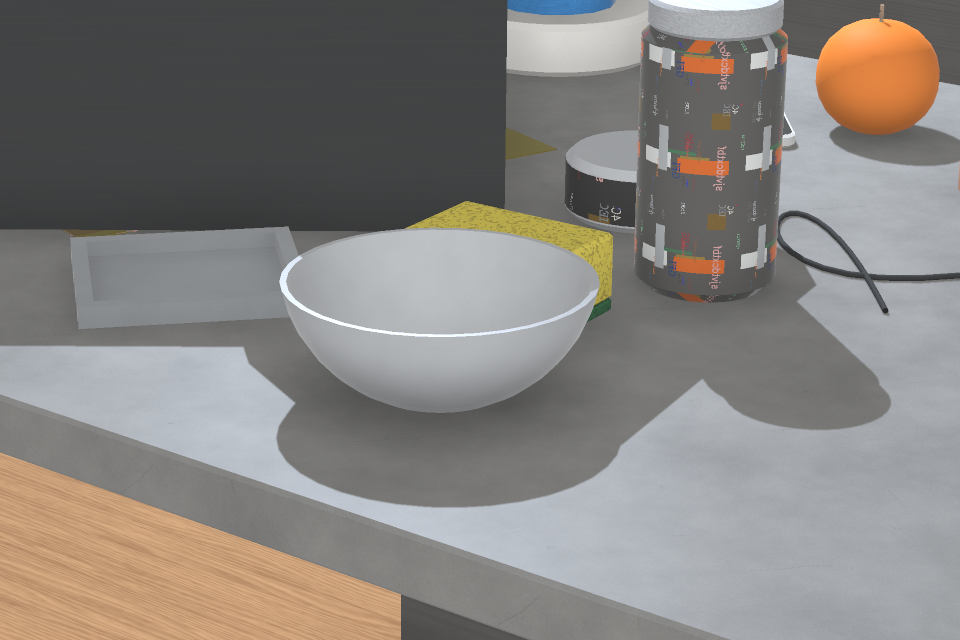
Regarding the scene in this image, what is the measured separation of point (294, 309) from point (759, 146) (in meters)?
0.263

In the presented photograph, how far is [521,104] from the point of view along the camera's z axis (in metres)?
1.582

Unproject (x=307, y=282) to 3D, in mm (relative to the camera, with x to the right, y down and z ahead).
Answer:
(-79, -17, 1154)

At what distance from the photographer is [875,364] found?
1176 millimetres

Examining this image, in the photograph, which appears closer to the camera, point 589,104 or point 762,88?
point 762,88

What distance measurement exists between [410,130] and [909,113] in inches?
13.39

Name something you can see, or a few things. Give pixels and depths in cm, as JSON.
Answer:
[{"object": "tray", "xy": [180, 276], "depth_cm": 127.1}]

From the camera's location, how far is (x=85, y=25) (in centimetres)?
130.5

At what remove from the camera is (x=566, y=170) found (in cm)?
137.1

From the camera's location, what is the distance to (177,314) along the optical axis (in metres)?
1.216

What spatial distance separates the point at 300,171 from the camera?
1.334 m

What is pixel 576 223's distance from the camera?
4.477 feet

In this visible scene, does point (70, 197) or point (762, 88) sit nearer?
point (762, 88)

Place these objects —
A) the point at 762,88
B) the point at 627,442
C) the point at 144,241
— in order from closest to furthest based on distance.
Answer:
1. the point at 627,442
2. the point at 762,88
3. the point at 144,241

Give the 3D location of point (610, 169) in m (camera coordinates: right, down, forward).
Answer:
(0.070, -0.080, 1.341)

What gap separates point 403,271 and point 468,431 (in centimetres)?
12.1

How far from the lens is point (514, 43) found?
1.638m

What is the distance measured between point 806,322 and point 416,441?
0.783 ft
